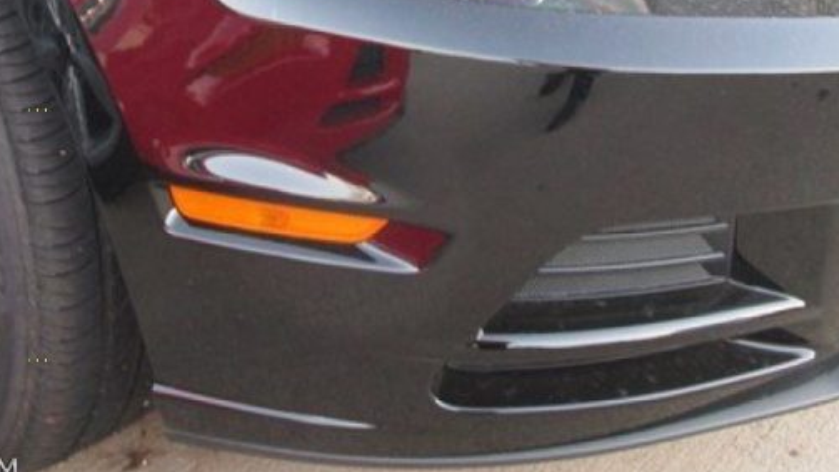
lens-to-amber side marker light at pixel (272, 217) distance = 1.50 m
